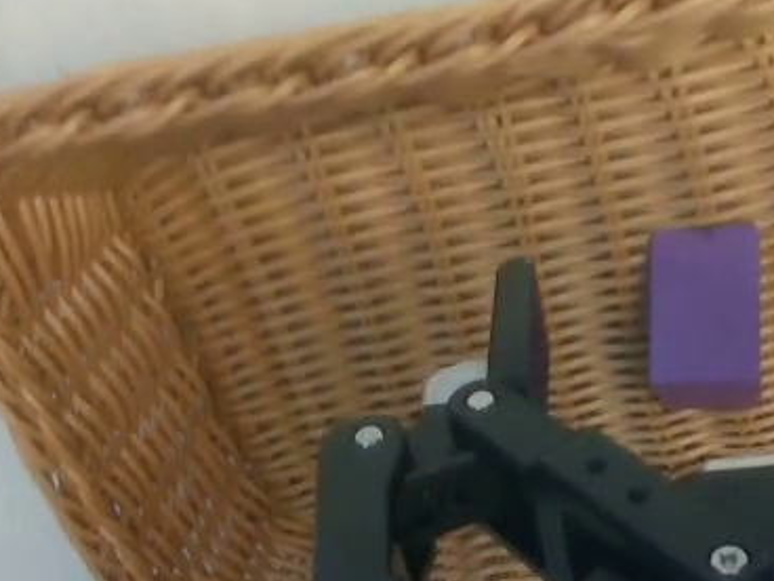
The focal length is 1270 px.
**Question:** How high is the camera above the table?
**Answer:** It's 330 millimeters up.

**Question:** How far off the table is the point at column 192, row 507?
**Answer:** Its height is 32 millimeters.

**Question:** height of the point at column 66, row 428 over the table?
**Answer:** It's 57 millimeters up.

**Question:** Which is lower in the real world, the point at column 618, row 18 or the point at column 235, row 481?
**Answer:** The point at column 235, row 481 is lower.

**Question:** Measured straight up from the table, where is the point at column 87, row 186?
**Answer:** Its height is 25 millimeters.

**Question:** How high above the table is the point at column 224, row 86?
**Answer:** It's 59 millimeters up.

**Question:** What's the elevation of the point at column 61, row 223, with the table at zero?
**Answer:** It's 34 millimeters up.

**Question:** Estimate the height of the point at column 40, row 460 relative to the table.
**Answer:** Its height is 63 millimeters.

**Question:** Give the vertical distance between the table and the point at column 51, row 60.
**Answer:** It's 0 millimeters up.

